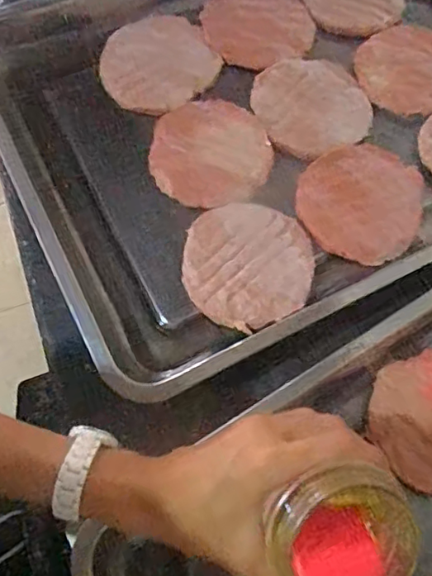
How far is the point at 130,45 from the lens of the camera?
0.577 m

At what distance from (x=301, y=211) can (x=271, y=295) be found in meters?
0.088

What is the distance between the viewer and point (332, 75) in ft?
1.868

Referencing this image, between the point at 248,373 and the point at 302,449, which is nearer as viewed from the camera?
the point at 302,449

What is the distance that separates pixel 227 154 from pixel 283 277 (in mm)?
132

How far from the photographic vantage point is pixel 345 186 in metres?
0.512

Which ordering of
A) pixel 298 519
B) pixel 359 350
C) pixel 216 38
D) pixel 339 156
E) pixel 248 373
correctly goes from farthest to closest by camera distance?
1. pixel 216 38
2. pixel 339 156
3. pixel 248 373
4. pixel 359 350
5. pixel 298 519

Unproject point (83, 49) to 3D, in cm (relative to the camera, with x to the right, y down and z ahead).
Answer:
(-12.9, -23.3, 57.1)

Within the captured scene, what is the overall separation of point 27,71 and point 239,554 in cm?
46.2

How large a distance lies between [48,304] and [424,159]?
14.50 inches

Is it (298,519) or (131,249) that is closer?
(298,519)

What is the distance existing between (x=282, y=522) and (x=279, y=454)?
0.119 feet

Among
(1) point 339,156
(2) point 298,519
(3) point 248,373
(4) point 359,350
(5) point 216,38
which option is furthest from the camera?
(5) point 216,38

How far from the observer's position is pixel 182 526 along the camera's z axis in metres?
0.307

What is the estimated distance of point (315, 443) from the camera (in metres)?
0.309

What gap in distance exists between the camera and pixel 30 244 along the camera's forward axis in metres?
0.516

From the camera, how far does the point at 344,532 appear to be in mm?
295

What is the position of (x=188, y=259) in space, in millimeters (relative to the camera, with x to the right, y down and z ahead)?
(-22, -23, 490)

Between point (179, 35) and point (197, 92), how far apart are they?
2.75 inches

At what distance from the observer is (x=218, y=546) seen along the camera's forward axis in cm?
30.9

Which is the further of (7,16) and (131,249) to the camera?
(7,16)

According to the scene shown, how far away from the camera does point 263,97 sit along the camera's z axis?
0.556 meters

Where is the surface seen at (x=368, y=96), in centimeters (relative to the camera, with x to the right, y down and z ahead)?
(15.1, -18.7, 56.2)
